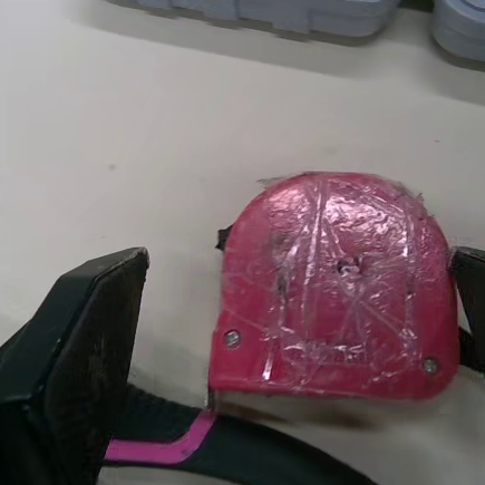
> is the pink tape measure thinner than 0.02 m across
no
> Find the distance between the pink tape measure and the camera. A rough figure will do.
0.10 m
